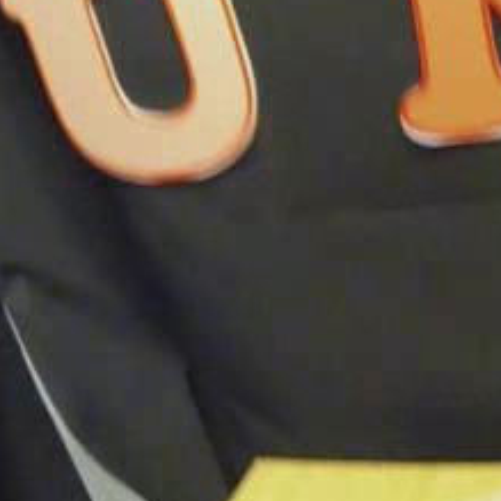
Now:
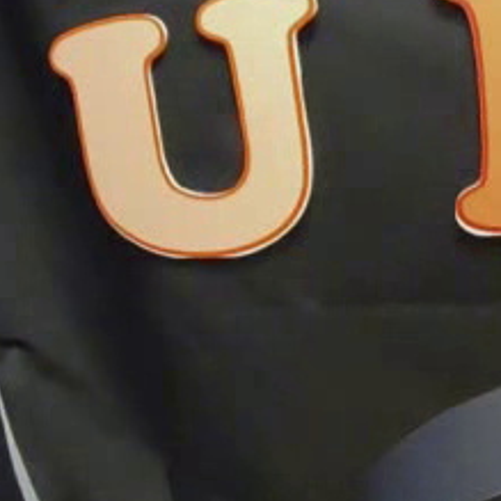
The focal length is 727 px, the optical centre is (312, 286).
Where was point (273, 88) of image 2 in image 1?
[205, 9]
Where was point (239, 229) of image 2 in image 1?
[197, 148]
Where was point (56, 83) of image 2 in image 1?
[10, 25]
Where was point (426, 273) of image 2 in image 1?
[383, 180]
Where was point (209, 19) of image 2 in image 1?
out of view
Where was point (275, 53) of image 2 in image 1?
out of view
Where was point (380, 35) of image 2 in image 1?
out of view
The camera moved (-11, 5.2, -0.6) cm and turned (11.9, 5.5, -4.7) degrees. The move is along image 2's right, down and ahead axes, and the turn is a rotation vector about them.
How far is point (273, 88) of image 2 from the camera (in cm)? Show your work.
Match in image 1: (205, 9)
Lens distortion: too large to triangulate
Depth by eye ≈ 72.6 cm
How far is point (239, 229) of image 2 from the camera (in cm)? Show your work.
Match in image 1: (197, 148)
Lens distortion: too large to triangulate
Depth by eye ≈ 79.0 cm
